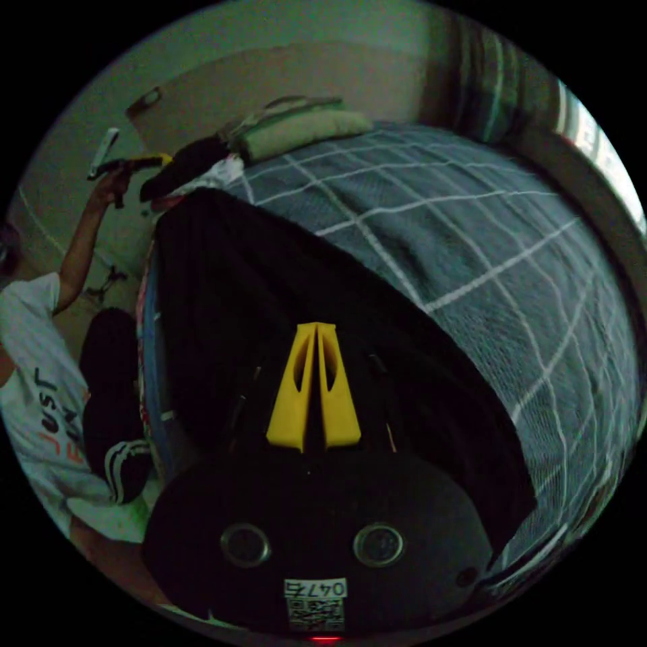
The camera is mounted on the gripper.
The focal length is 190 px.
Q1. Need depth of the point at (218, 319) from the camera.
[A] 29.7 cm [B] 64.5 cm
A1. A

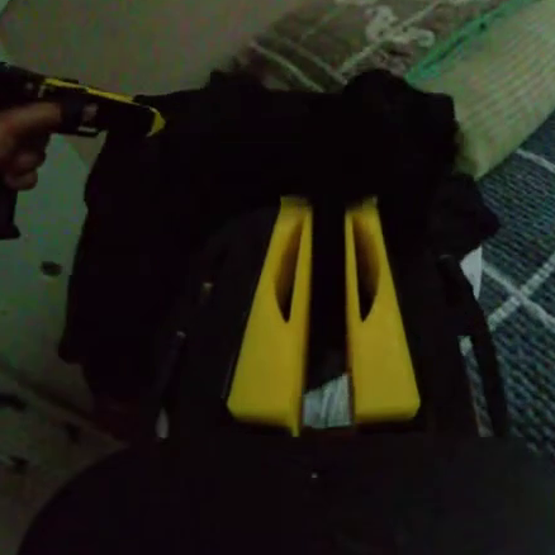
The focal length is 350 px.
Q2. Need depth of the point at (401, 488) from the camera.
[A] 3.2 cm [B] 4.8 cm
A2. B

